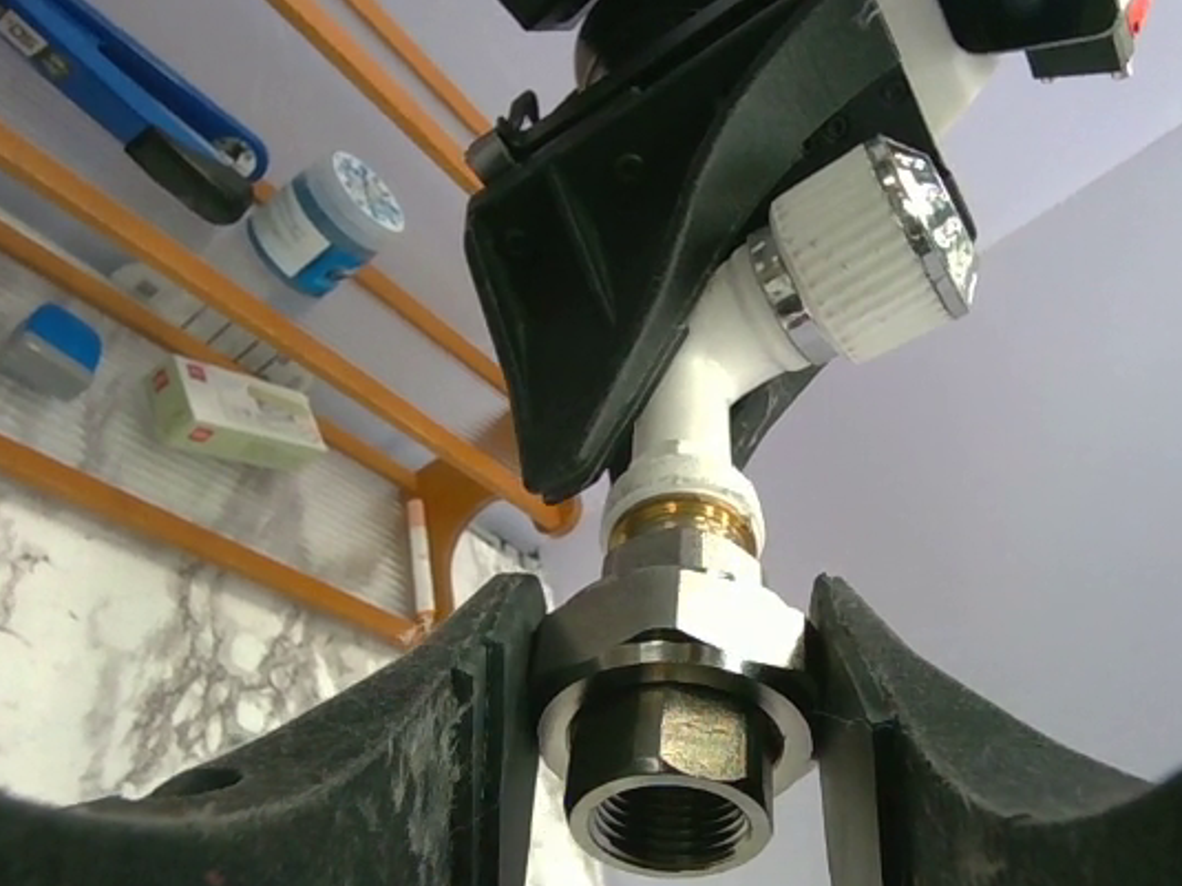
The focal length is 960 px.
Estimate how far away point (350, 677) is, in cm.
67.7
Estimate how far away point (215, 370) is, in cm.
64.6
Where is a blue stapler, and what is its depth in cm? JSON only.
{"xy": [180, 135], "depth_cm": 51.5}
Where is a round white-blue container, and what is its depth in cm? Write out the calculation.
Position in the image: (330, 219)
Opposite edges: (269, 268), (382, 179)
Apparent size = sqrt((382 - 269)^2 + (268 - 179)^2) = 144 px
Real size: about 8.9 cm
Depth = focal length * real size / apparent size = 960 * 8.9 / 144 = 59.3 cm
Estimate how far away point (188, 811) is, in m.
0.062
